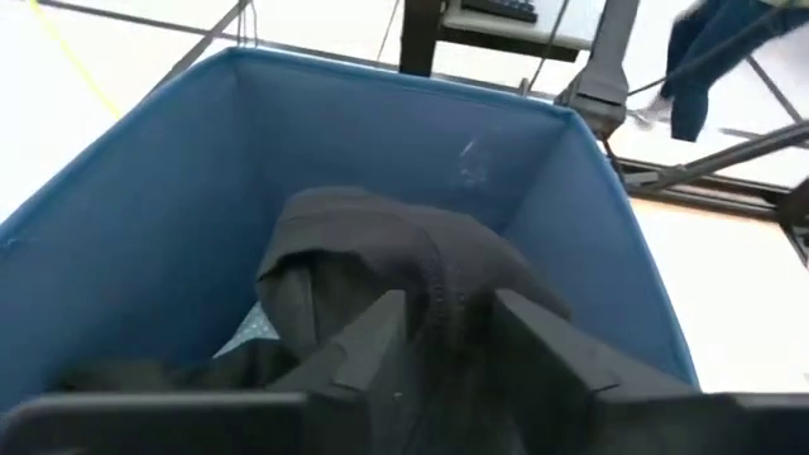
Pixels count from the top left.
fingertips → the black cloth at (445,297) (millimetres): 6
